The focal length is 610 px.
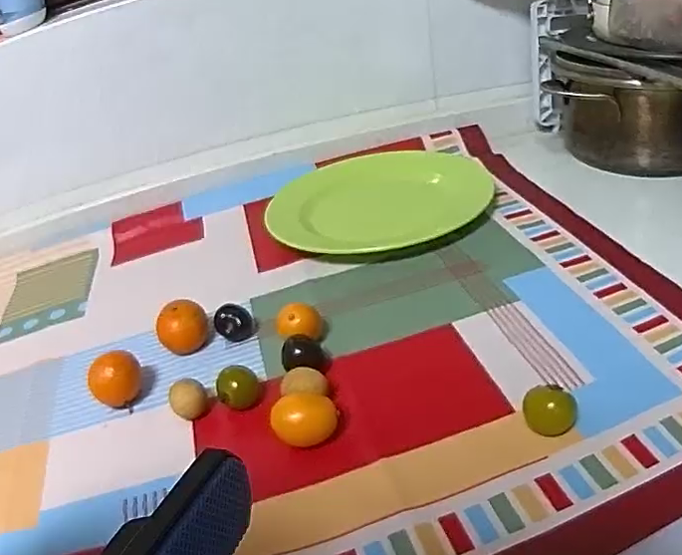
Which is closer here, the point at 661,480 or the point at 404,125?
the point at 661,480

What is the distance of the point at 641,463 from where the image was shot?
10.98 inches

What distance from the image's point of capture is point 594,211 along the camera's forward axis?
1.710ft

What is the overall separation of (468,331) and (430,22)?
0.411 m

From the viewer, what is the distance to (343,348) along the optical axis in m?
0.421

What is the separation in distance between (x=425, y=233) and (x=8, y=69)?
0.487 m

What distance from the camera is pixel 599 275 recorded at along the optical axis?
0.432 m

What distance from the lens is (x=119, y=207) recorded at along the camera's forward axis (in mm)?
659

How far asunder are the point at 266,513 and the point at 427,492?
0.284 ft

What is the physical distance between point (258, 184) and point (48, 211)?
255 millimetres

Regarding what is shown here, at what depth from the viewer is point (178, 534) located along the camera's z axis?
0.289 ft

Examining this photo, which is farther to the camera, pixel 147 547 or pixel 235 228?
pixel 235 228

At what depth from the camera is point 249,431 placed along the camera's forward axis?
366 millimetres

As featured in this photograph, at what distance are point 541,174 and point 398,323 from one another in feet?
0.917

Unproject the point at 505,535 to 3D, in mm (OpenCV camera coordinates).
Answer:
(73, 124, 266)

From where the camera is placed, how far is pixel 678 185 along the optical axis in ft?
1.773

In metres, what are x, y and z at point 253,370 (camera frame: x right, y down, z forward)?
(-0.062, 0.063, 0.417)

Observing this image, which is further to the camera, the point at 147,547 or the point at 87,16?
the point at 87,16

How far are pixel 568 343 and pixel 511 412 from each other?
0.072m

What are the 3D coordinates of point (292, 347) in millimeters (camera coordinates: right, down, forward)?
(-32, 44, 392)

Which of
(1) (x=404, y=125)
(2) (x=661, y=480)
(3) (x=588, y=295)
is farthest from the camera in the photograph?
(1) (x=404, y=125)

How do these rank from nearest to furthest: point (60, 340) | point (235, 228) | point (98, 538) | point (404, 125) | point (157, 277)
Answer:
point (98, 538)
point (60, 340)
point (157, 277)
point (235, 228)
point (404, 125)

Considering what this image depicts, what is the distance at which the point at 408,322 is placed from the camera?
1.412 feet
